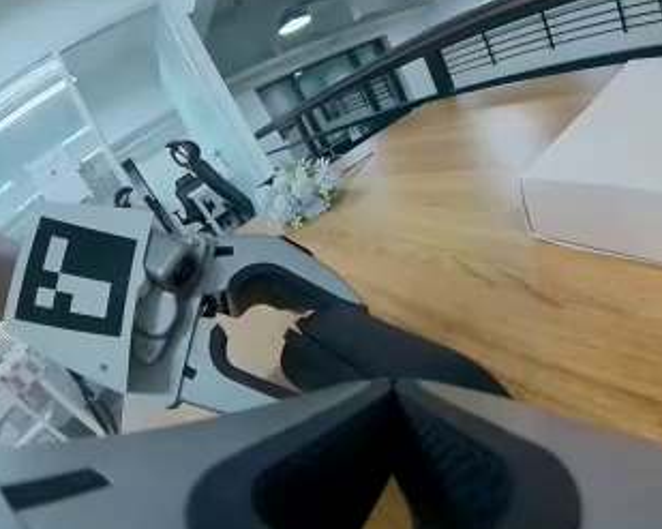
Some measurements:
> what is distance of the spot at column 343, row 165 to the camera
[1] 1194 millimeters
[2] 758 millimeters
2
> If I'm looking through this camera, how far away is the spot at column 530, row 198?
[1] 449 millimeters
[2] 204 millimeters
[3] 93 millimeters
[4] 988 millimeters
2
> Let me check the distance from the spot at column 530, row 198 to the spot at column 131, row 296.
[1] 153 millimeters
[2] 258 millimeters
2
